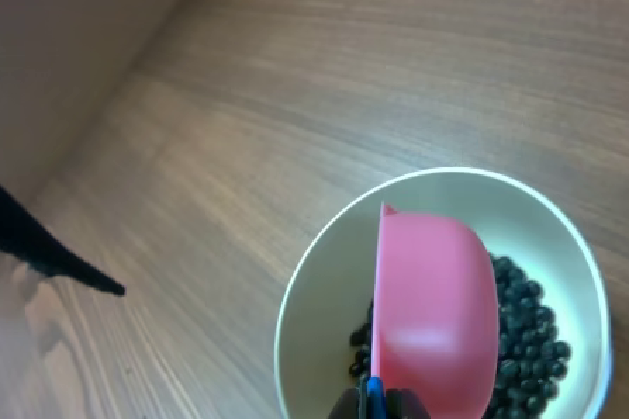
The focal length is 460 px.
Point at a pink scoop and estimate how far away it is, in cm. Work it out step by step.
Location: (434, 298)
Endpoints: (373, 321), (497, 327)
Size in the image = sqrt((497 - 373)^2 + (327 - 321)^2) = 124 px
Actual size: about 3.5 cm
Distance from the camera = focal length * actual size / size in the image = 460 * 3.5 / 124 = 13.0 cm
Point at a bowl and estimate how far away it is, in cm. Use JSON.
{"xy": [524, 229], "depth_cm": 24.3}
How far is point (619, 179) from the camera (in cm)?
30.1
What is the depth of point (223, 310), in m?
0.43
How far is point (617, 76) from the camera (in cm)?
33.1
